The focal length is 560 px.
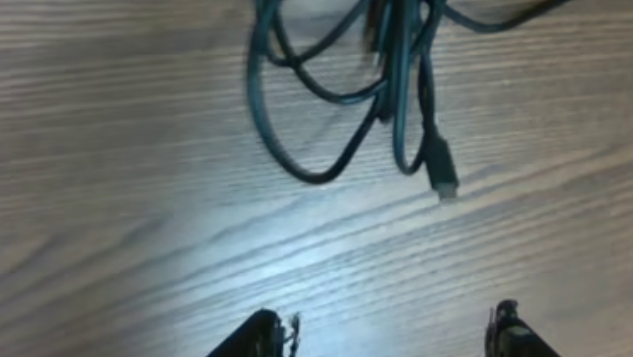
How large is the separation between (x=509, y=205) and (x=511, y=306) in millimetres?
64

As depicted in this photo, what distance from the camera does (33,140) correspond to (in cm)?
27.4

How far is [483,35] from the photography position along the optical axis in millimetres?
268

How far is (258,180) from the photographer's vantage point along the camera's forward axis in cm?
29.1

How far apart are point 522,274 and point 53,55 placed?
27.7 centimetres

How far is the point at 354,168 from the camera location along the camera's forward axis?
29.2 cm

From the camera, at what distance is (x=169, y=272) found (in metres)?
0.308

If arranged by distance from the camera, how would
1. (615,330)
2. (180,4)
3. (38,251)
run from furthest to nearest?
(615,330) > (38,251) > (180,4)

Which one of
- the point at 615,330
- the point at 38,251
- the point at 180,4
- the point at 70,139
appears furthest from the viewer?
the point at 615,330

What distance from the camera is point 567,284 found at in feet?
1.108

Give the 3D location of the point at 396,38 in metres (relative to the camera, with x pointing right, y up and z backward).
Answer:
(0.037, 0.065, -0.250)

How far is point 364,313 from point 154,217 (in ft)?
0.427

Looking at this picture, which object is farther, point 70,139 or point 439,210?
point 439,210

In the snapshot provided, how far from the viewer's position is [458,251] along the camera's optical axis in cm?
32.0

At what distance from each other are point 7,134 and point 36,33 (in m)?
0.049

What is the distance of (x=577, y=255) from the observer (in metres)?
0.330

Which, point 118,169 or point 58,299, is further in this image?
point 58,299

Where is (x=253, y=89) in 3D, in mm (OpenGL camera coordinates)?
(-29, 43, -271)

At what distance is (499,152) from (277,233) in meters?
0.128

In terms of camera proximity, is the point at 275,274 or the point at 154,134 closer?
the point at 154,134

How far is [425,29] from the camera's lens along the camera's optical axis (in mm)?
255

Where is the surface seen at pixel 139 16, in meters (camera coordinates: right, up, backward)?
(-0.077, 0.072, -0.254)

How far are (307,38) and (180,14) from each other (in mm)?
58
